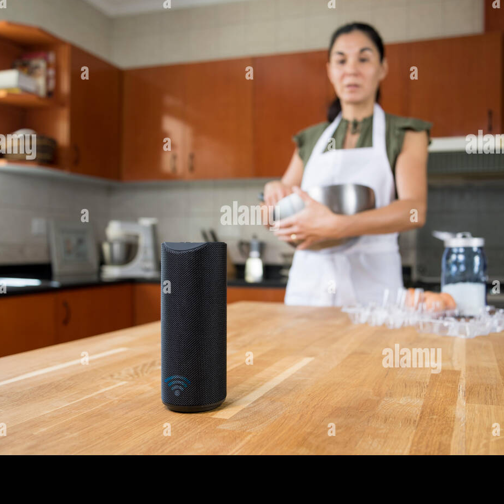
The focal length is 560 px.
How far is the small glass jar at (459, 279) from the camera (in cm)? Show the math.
Edge pixels: (459, 232), (465, 316)
True size ≈ 20.3 cm
Size in the image = sqrt((465 - 459)^2 + (316 - 232)^2) = 84 px
Distance = focal length * true size / size in the image = 560 * 20.3 / 84 = 135.3 cm
